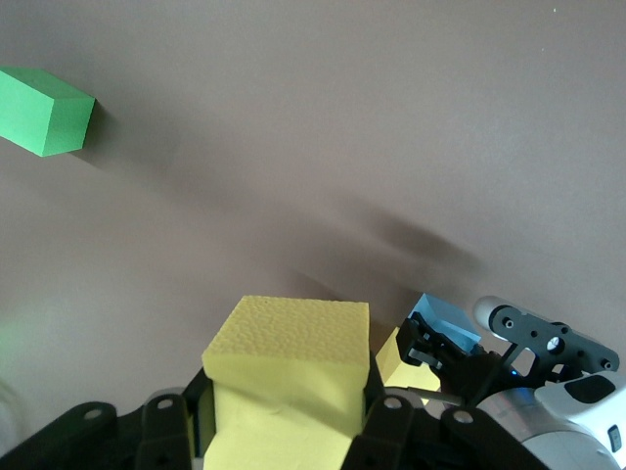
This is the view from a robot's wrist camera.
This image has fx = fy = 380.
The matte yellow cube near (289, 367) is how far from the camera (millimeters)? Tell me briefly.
Around 126 millimeters.

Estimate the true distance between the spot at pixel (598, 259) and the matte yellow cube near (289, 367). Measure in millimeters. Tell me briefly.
Roughly 472 millimeters in a straight line.

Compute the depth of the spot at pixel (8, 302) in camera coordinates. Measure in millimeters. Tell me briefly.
505 millimeters or so.

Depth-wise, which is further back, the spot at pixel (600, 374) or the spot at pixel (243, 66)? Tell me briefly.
Farther: the spot at pixel (243, 66)

